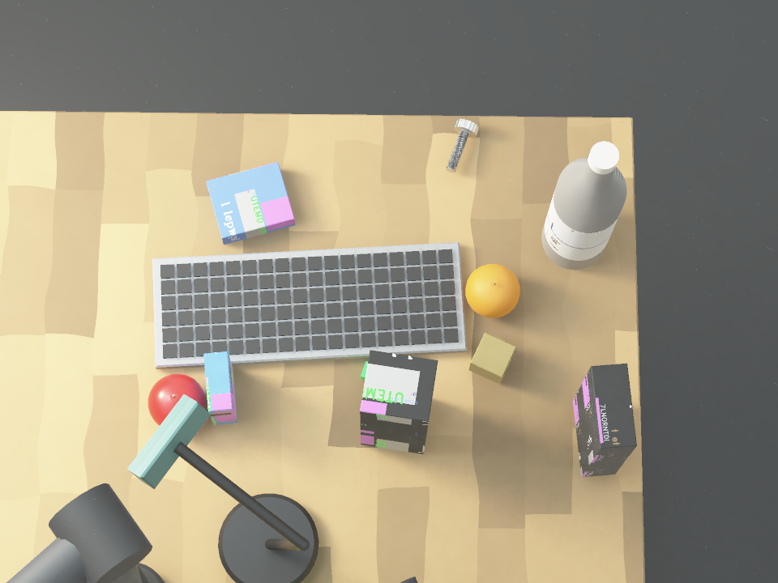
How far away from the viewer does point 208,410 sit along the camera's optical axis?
2080mm

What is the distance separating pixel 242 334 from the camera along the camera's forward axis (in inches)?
85.31

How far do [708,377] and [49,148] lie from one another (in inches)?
45.75

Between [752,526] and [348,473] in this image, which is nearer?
[348,473]

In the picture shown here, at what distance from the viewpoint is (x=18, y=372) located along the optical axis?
2.170 meters

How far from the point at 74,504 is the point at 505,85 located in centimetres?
153.8

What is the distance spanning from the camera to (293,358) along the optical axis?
7.099ft

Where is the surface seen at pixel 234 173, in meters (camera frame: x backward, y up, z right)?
(-2.206, 0.138, -0.180)

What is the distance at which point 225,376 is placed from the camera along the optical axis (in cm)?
208.9

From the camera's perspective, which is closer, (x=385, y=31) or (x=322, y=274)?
(x=322, y=274)

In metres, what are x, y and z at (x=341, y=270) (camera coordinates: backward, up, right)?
(-2.191, 0.025, -0.055)

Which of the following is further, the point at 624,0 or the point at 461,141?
the point at 624,0

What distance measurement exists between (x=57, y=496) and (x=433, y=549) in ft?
1.410

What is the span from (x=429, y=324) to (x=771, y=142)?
1.050 m

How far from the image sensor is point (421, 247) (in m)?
2.199

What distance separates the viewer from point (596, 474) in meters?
2.131

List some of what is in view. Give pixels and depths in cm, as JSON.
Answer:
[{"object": "box", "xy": [250, 202], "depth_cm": 219.7}]

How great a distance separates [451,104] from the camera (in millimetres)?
3025
